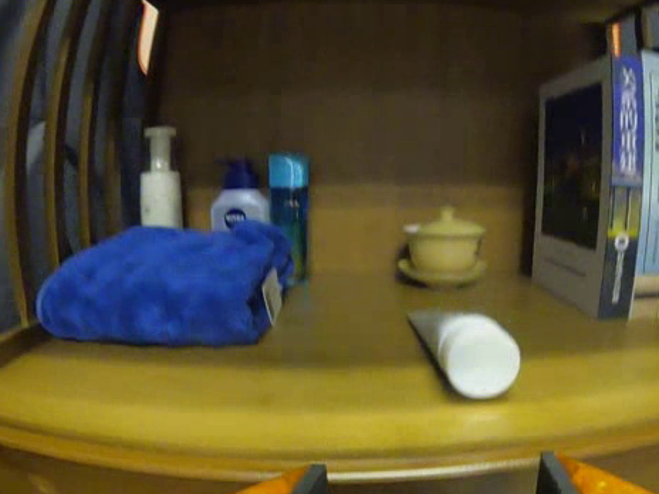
the folded blue towel at pixel (165, 284) camera distance - 30.5 cm
spatial distance the countertop at pixel (360, 379) to the white pump bottle at pixel (161, 178) - 35.0 cm
nearest pick (the countertop at pixel (360, 379), the saucer at pixel (443, 278)) - the countertop
